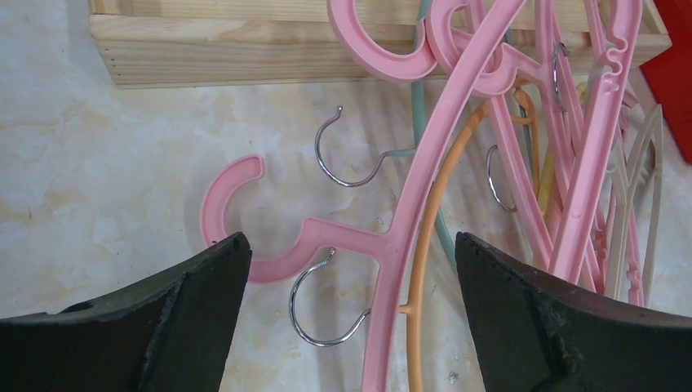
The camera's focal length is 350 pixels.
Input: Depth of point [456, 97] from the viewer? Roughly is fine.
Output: 0.21 metres
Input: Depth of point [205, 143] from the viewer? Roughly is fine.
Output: 0.25 metres
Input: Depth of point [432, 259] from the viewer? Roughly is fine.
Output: 0.28 metres
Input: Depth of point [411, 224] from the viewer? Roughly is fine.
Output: 0.21 metres
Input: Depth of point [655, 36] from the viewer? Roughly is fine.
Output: 0.40 metres
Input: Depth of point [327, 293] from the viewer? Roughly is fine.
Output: 0.25 metres
